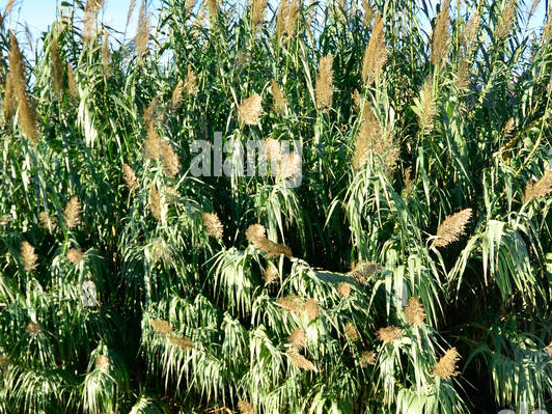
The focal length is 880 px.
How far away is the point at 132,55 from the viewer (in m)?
5.80

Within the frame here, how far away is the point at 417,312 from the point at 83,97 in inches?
94.6

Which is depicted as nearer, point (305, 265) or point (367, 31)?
point (305, 265)

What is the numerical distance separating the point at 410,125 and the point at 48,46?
2304 millimetres

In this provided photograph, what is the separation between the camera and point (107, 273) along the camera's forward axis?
515cm

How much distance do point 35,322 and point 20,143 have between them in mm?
1051

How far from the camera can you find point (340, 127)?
17.3 feet

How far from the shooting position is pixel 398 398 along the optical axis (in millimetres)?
4699

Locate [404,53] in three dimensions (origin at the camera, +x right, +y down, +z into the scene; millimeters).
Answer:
(800, -962, 5560)

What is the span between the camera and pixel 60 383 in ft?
16.1

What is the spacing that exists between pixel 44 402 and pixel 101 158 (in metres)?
1.50

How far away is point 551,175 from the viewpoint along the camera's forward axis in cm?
453

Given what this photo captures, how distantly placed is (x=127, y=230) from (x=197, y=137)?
0.79 metres

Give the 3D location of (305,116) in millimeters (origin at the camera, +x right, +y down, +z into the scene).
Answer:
(173, -536, 5249)

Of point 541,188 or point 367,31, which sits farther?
point 367,31

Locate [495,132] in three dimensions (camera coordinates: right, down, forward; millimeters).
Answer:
(1282, -438, 5216)

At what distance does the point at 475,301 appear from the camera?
209 inches

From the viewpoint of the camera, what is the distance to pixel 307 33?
5587mm

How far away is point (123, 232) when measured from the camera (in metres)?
5.14

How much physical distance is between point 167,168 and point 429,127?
145cm
